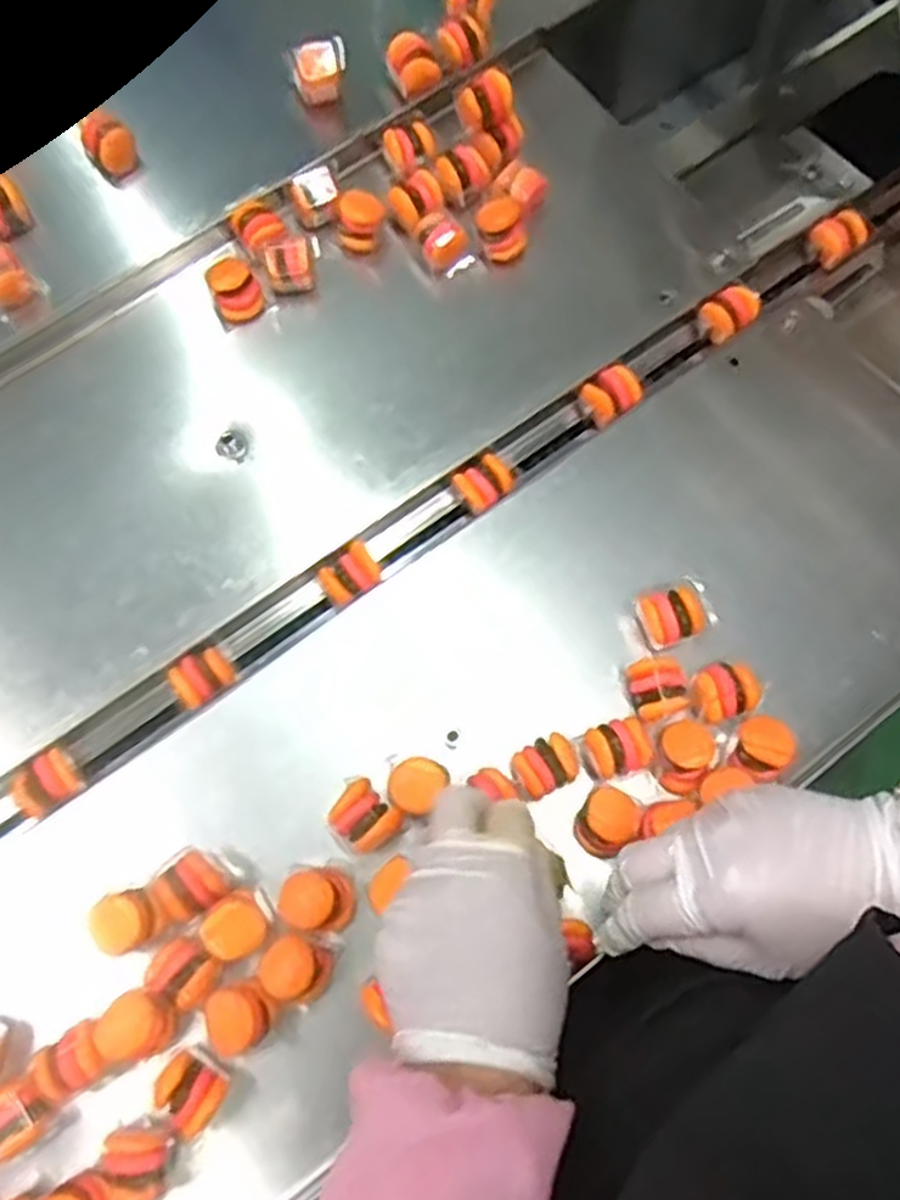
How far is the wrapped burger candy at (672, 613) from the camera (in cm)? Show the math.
Edge pixels: (636, 625), (703, 598)
Physical size ≈ 4.0 cm
Apparent size = √((703 − 636)² + (625 − 598)²) = 72 px
Focal length ≈ 890 px
Distance = focal length × physical size / apparent size = 890 × 4.0 / 72 = 49.4 cm
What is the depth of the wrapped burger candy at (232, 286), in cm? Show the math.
Edge pixels: (223, 256), (247, 324)
Physical size ≈ 4.6 cm
Apparent size = √((247 − 223)² + (324 − 256)²) = 72 px
Distance = focal length × physical size / apparent size = 890 × 4.6 / 72 = 56.9 cm
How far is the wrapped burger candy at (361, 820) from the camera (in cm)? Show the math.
Edge pixels: (346, 784), (395, 837)
Physical size ≈ 3.7 cm
Apparent size = √((395 − 346)² + (837 − 784)²) = 72 px
Distance = focal length × physical size / apparent size = 890 × 3.7 / 72 = 45.7 cm
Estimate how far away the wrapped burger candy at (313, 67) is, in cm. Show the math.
Edge pixels: (316, 39), (316, 108)
Physical size ≈ 4.7 cm
Apparent size = 108 − 39 = 69 px
Distance = focal length × physical size / apparent size = 890 × 4.7 / 69 = 60.6 cm
